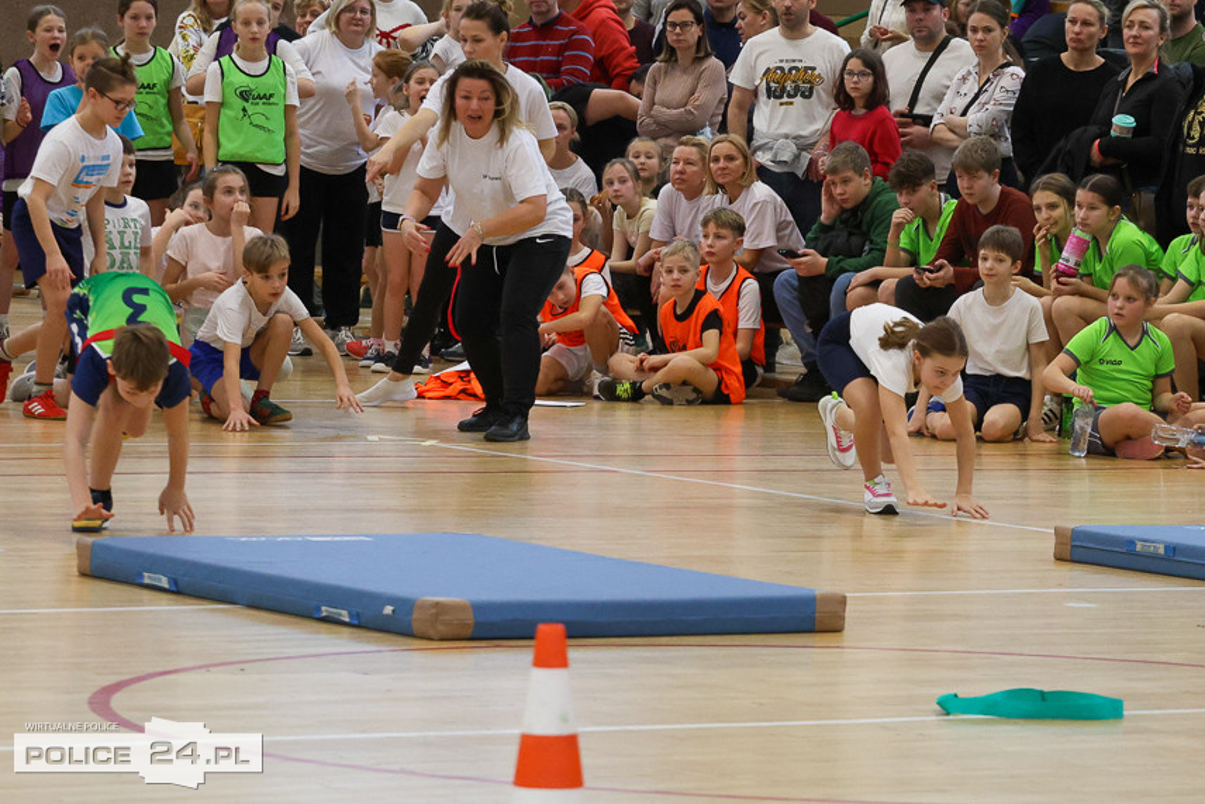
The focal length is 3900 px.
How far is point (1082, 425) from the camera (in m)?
18.937
